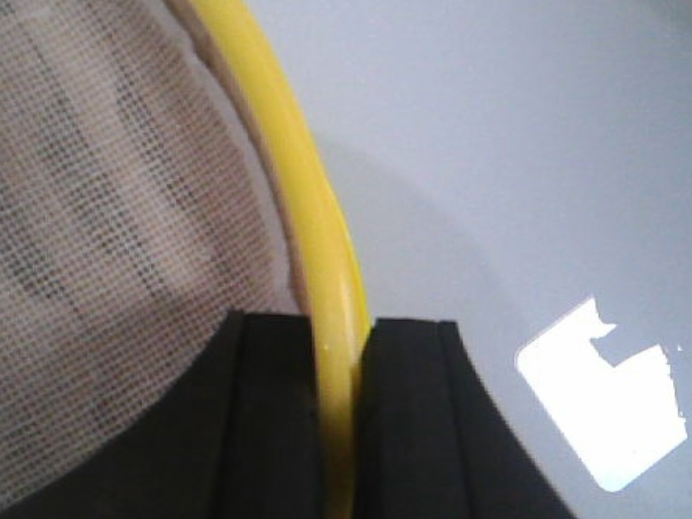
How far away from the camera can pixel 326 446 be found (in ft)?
0.335

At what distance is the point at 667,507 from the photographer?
241 mm

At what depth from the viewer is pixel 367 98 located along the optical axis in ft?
0.782

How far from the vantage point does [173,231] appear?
147 millimetres

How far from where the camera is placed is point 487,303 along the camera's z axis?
0.786 feet

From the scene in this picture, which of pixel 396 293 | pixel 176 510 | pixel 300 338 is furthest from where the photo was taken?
pixel 396 293

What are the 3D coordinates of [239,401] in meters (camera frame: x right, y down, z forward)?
(-0.013, 0.017, 0.093)

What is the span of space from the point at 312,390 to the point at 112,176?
0.072 metres

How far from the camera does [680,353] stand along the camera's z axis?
244 mm

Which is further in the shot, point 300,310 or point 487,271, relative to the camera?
point 487,271

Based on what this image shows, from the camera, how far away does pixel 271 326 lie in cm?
11.1

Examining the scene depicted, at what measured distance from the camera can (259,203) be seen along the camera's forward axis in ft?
0.480

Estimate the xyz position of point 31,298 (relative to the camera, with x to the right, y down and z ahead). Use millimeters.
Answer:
(-59, 7, 146)

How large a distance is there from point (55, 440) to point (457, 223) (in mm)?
138

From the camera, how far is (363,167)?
0.779 ft

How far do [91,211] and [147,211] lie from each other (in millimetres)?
11

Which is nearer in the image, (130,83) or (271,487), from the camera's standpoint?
(271,487)

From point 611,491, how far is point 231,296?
152mm

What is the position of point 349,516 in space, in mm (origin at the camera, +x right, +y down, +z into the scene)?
(0, 31, 96)

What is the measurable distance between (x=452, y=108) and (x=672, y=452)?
12.6 centimetres

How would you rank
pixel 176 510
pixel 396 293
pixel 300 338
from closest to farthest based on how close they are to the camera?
pixel 176 510, pixel 300 338, pixel 396 293

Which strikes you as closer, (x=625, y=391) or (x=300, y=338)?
(x=300, y=338)
